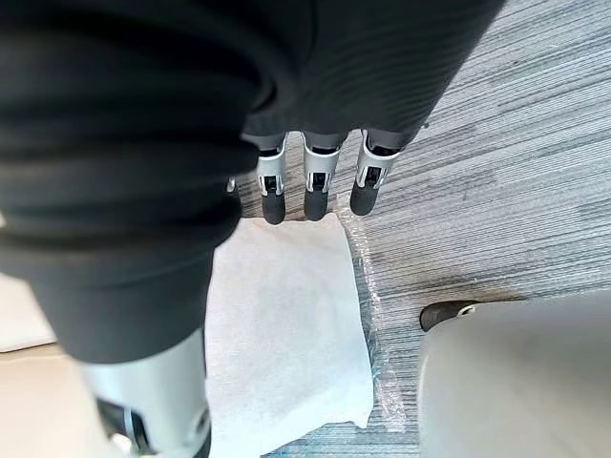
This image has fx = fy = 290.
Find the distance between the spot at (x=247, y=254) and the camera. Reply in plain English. Relative to the camera, the spot at (x=247, y=254) sits at a depth of 37.9 centimeters.
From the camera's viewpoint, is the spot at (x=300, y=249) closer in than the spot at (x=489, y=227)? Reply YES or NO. YES
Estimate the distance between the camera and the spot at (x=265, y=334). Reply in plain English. In camera coordinates, the spot at (x=265, y=334) has a depth of 36.5 centimeters.
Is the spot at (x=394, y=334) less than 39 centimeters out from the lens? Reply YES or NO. NO
